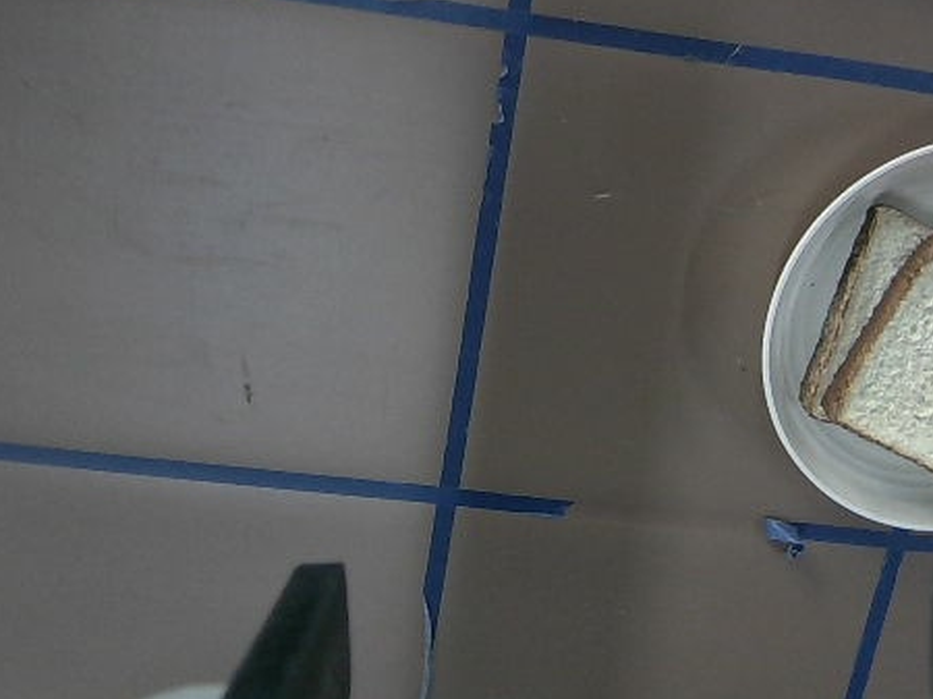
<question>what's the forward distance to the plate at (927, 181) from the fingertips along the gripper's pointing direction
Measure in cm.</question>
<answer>30.7 cm</answer>
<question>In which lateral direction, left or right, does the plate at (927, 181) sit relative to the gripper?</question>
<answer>right</answer>
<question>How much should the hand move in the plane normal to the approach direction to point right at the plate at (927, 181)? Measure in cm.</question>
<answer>16.2 cm to the right and 5.2 cm up</answer>
